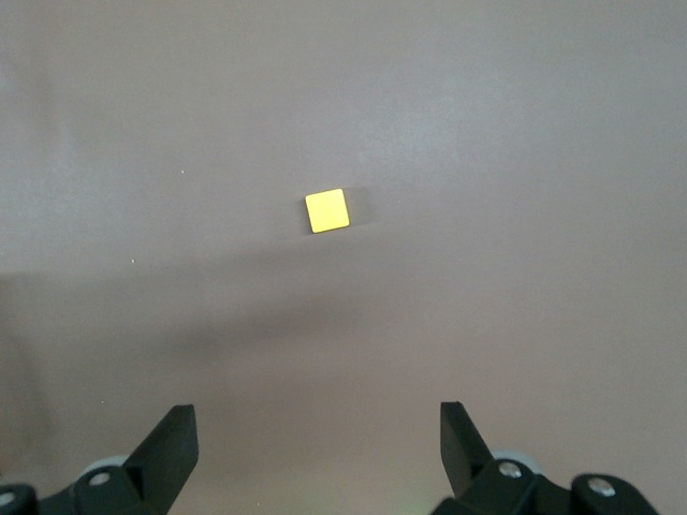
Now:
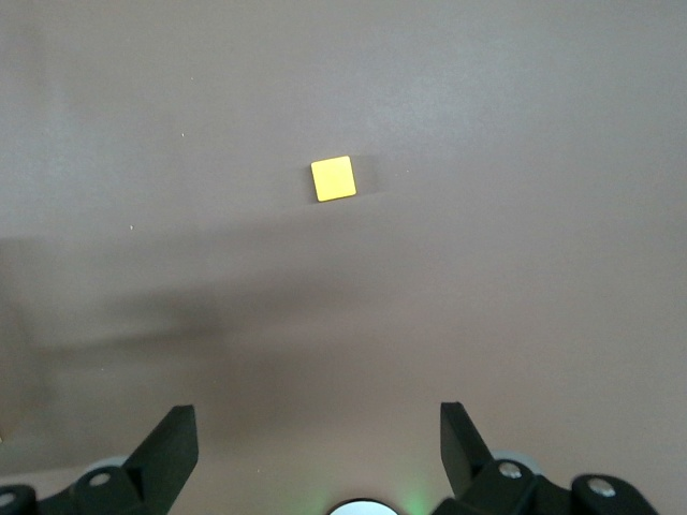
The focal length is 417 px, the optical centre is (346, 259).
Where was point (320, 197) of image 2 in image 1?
[314, 229]
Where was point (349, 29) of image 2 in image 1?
[339, 70]
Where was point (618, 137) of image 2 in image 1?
[603, 165]
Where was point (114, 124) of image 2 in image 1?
[117, 163]
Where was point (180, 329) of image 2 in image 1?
[180, 360]
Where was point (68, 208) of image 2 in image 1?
[71, 243]
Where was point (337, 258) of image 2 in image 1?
[333, 287]
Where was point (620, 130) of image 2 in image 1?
[604, 158]
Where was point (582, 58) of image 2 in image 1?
[563, 92]
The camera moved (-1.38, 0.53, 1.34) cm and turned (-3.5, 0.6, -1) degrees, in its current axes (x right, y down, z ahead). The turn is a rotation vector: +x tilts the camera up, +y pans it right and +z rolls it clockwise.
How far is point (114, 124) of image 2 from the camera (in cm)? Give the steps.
In image 1: (117, 163)
Lens distortion: small
Without the rotation = (117, 163) rotated by (3.5, -0.6, 1) degrees = (109, 131)
Shift in y = 131 − 124 = 7 px, too small to triangulate
Depth by eye ≈ 56.6 cm
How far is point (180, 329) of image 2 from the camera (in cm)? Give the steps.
In image 1: (180, 360)
Lens distortion: small
Without the rotation = (180, 360) rotated by (3.5, -0.6, 1) degrees = (176, 331)
Shift in x = 176 − 180 = -4 px, too small to triangulate
Depth by eye ≈ 63.5 cm
